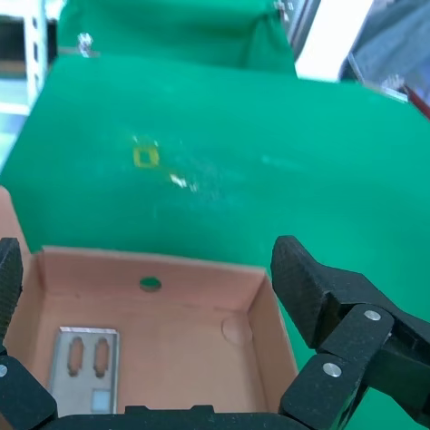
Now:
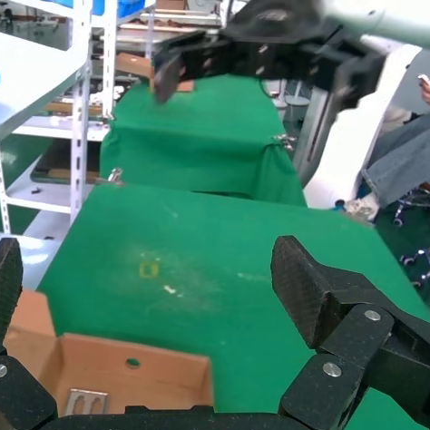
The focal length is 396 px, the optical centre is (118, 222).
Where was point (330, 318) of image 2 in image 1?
on the gripper
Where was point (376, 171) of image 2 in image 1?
[365, 56]
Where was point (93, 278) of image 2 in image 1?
[73, 171]
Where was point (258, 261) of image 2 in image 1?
[283, 142]
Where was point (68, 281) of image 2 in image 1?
[37, 176]
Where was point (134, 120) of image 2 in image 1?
out of view
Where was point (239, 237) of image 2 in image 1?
[253, 114]
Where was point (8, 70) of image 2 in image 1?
out of view
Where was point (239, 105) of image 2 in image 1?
out of view
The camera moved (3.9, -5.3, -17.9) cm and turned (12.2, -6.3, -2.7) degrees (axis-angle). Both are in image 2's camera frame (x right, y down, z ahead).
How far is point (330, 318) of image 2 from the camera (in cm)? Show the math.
In image 1: it moves with the camera, so can't triangulate
Depth by eye ≈ 11.8 cm
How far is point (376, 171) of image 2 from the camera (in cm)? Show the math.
In image 1: (365, 56)
Lens distortion: small
Corrected for the turn = (365, 56) rotated by (-12.2, 6.3, 2.7) degrees = (418, 152)
Disparity in x = 418 − 376 = 42 px
Pixels from centre = 418 − 118 = 300 px
Depth = (focal length × move right − pixels from centre × move ahead) / disparity = (396 × 3.9 − 300 × (-17.9)) / 42 = (1544.4 − (-5370)) / 42 = 6914.4 / 42 = 164.6 cm
